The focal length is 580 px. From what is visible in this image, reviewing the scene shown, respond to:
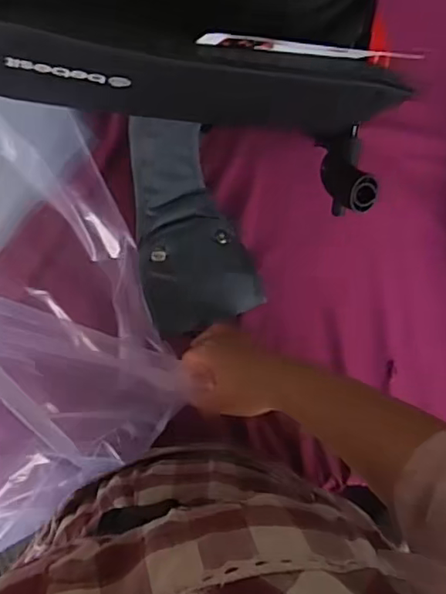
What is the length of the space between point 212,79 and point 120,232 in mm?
198

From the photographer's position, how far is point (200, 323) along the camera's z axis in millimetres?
672

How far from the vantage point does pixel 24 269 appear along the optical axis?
2.107 feet

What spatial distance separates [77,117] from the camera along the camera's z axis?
26.17 inches

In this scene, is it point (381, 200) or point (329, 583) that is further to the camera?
point (381, 200)

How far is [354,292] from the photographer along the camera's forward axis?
0.74 meters

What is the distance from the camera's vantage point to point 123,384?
0.65 meters

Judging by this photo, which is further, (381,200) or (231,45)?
(381,200)

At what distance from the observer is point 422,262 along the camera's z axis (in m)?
0.74

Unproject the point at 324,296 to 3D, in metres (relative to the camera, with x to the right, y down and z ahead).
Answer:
(0.126, 0.000, 0.732)

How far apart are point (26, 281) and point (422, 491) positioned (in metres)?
0.46

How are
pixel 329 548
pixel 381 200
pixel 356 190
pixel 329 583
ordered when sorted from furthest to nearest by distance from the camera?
pixel 381 200 > pixel 356 190 > pixel 329 548 > pixel 329 583

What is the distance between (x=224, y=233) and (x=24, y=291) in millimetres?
238

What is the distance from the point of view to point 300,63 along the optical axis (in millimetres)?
441

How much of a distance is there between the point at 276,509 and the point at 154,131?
1.375 ft

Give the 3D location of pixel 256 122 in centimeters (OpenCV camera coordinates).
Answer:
(3.8, -20.3, 69.2)

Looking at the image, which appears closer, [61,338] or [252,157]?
[61,338]

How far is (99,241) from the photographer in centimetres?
65.9

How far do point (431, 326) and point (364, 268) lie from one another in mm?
110

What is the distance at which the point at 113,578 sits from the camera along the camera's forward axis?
276mm

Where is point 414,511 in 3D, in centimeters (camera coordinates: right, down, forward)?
(13.4, 15.1, 40.9)

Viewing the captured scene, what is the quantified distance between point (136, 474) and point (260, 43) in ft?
1.19

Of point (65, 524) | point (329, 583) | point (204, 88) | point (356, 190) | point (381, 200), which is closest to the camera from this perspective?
point (329, 583)
